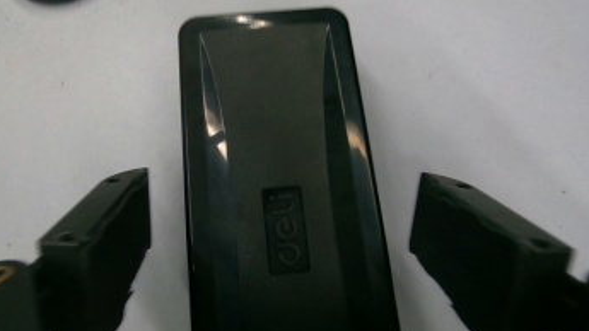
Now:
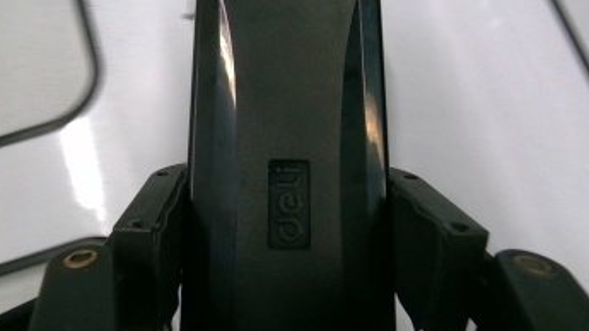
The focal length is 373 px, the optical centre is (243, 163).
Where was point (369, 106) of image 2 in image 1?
moved
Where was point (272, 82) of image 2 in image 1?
moved
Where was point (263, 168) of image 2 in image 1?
moved
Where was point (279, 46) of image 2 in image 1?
moved
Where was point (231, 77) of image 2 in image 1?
moved
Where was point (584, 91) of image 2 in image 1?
out of view
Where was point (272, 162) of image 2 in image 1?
moved
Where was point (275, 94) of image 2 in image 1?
moved
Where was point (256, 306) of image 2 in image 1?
moved
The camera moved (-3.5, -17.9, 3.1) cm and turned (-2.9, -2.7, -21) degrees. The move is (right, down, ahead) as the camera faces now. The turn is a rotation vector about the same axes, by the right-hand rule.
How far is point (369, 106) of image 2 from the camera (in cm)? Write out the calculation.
In image 1: it moved, so can't triangulate
Depth by eye ≈ 8.2 cm
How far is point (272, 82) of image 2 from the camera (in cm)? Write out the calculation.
In image 1: it moved, so can't triangulate
Depth by eye ≈ 8.3 cm
